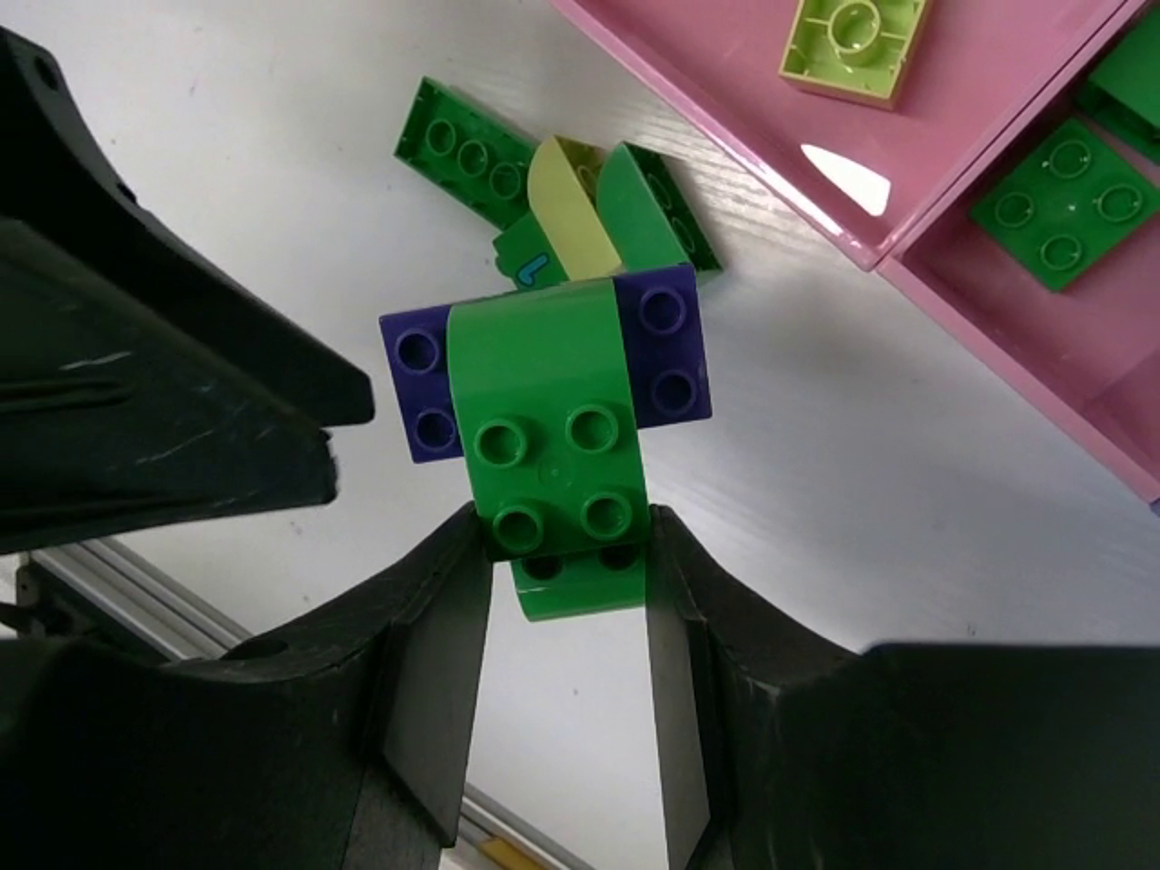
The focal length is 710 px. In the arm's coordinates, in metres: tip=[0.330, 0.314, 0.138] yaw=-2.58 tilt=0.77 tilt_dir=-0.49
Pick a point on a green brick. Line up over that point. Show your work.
Green brick: at (1073, 200)
Where the gripper would land: (568, 521)
Offset right in the picture ≈ 0.094 m
Offset up in the picture ≈ 0.069 m
Picture right, in the arm's axes = (cos(yaw), sin(yaw)) = (cos(-2.58), sin(-2.58)) = (-0.846, -0.533)
Picture up, in the arm's axes = (-sin(yaw), cos(yaw)) = (0.533, -0.846)
Move = offset right · picture right + offset up · picture up = 0.094 · (-0.846, -0.533) + 0.069 · (0.533, -0.846) = (-0.043, -0.108) m
Goal = tip + move = (0.330, 0.314) + (-0.043, -0.108) = (0.287, 0.206) m
Length of the move = √((-0.043)² + (-0.108)²) = 0.116 m
Lined up before moving (within 0.02 m)? 0.116 ≥ 0.02, so no
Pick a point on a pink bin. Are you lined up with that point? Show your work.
Pink bin: at (889, 182)
Where the gripper would land: (568, 521)
Offset right in the picture ≈ 0.048 m
Offset up in the picture ≈ 0.078 m
Picture right, in the arm's axes = (cos(yaw), sin(yaw)) = (cos(-2.58), sin(-2.58)) = (-0.846, -0.533)
Picture up, in the arm's axes = (-sin(yaw), cos(yaw)) = (0.533, -0.846)
Move = offset right · picture right + offset up · picture up = 0.048 · (-0.846, -0.533) + 0.078 · (0.533, -0.846) = (0.001, -0.092) m
Goal = tip + move = (0.330, 0.314) + (0.001, -0.092) = (0.331, 0.222) m
Length of the move = √(0.001² + (-0.092)²) = 0.092 m
Lined up (within 0.02 m)? 0.092 ≥ 0.02, so no
